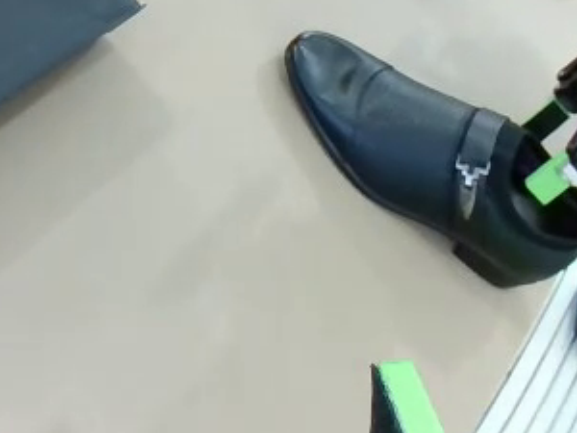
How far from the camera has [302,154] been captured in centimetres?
51.3

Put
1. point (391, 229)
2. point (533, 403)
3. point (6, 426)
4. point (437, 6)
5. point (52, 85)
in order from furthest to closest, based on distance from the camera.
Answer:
point (533, 403)
point (437, 6)
point (391, 229)
point (52, 85)
point (6, 426)

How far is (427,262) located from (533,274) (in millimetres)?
86

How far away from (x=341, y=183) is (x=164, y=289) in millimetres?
164

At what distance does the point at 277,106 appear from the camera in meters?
0.515

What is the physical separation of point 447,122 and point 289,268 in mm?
155

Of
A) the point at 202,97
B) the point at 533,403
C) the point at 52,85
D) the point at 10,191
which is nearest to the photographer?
the point at 10,191

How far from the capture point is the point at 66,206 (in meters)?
0.413

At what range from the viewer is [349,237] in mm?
510

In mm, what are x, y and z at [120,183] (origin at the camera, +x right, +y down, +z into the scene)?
(-106, -21, 435)

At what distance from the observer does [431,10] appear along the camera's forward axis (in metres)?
0.644

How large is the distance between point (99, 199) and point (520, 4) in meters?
0.534

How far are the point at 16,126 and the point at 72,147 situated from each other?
0.126ft

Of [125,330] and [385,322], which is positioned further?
[385,322]

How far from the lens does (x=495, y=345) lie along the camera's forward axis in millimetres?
550

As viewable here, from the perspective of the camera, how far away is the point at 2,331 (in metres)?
0.371

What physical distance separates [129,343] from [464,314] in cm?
27.1

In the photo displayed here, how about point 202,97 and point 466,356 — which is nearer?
point 202,97

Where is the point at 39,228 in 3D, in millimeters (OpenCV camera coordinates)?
(-148, 7, 400)

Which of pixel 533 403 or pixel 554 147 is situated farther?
pixel 533 403

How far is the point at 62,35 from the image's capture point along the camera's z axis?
0.376m

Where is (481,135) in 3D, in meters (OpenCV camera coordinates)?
(0.140, -0.057, 0.490)

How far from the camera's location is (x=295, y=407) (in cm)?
44.7
